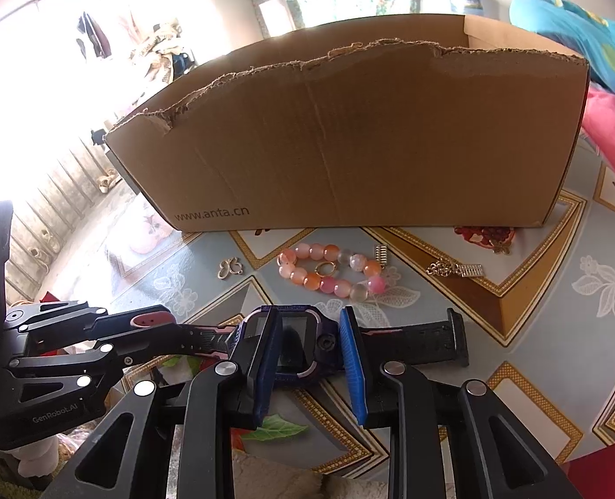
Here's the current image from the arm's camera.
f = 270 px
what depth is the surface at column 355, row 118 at 0.158 m
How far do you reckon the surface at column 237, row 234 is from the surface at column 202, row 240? 0.050 m
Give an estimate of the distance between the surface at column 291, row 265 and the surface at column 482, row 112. 0.193 m
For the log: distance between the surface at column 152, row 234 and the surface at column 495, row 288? 0.433 m
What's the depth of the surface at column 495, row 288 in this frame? 0.175 m
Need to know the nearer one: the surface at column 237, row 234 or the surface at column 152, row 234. the surface at column 237, row 234
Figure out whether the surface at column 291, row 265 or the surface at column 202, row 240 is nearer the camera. the surface at column 291, row 265
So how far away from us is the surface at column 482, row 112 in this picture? 0.127 m
